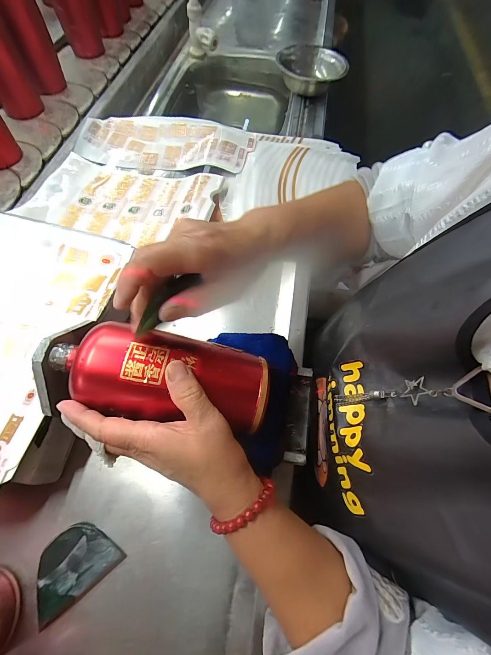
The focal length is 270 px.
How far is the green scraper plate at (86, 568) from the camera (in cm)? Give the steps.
Opposite edges: (38, 630), (124, 552)
Physical size ≈ 11.5 cm
Apparent size = √((124 - 38)² + (630 - 552)²) = 116 px
Distance = focal length · physical size / apparent size = 270 · 11.5 / 116 = 26.8 cm
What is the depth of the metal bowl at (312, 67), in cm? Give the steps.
Opposite edges: (277, 65), (349, 65)
Physical size ≈ 17.2 cm
Apparent size = 349 - 277 = 72 px
Distance = focal length · physical size / apparent size = 270 · 17.2 / 72 = 64.5 cm
